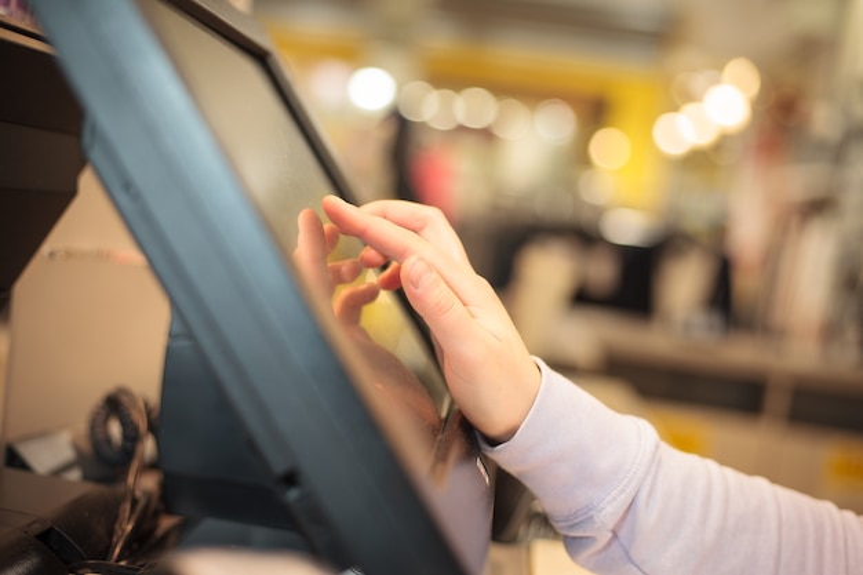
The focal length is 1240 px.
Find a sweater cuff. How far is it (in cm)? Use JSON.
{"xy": [576, 454], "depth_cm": 69.0}
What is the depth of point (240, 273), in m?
0.495
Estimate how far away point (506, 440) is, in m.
0.678
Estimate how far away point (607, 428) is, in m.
0.712
